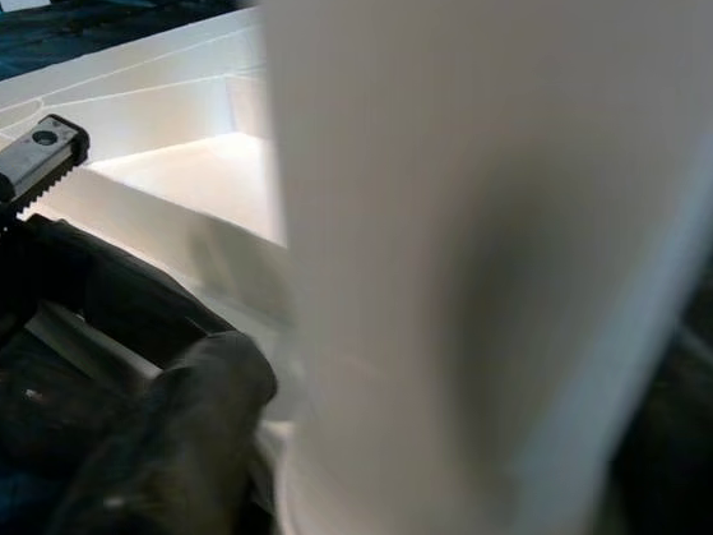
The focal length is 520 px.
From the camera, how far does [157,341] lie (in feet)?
0.414

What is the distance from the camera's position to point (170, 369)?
0.274 feet

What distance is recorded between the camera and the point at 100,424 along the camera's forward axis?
0.308 ft

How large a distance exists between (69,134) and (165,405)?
9.6 cm

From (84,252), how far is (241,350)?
0.070m

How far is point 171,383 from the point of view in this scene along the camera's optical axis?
74 mm

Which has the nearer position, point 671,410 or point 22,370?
point 671,410

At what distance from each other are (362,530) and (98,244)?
10.2cm

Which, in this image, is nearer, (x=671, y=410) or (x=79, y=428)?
(x=671, y=410)

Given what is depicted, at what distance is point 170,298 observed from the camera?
0.419 ft

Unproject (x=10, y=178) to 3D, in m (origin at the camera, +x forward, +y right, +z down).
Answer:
(0.117, -0.079, -0.020)

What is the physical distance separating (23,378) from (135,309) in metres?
0.033

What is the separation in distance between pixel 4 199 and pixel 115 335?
4.0 cm

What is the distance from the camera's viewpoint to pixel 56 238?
0.130 metres

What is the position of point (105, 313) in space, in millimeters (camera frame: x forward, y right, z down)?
(129, -63, 12)

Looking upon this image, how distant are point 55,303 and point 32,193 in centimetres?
3.0

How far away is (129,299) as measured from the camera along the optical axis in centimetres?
12.8

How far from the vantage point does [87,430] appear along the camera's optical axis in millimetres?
93

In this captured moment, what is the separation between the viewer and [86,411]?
96 mm

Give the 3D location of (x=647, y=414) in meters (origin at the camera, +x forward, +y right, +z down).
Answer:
(0.061, 0.034, 0.017)
